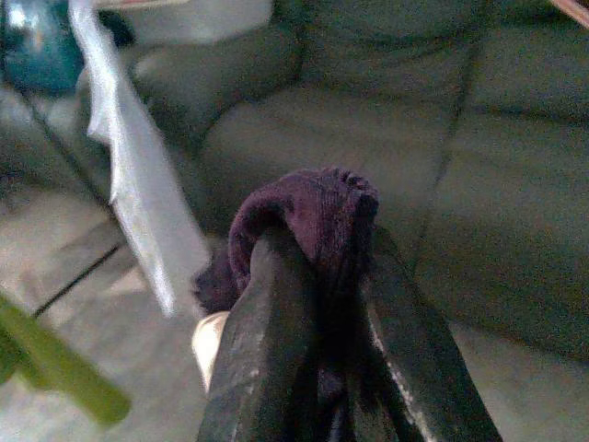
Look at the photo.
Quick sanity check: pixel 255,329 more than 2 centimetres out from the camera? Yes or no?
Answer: Yes
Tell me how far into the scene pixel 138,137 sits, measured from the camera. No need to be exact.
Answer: Pixel 138,137 is at a depth of 65 centimetres.
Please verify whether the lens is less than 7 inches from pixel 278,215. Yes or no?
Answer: Yes
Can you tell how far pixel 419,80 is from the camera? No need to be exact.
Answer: In this image, the depth of pixel 419,80 is roughly 100 centimetres.
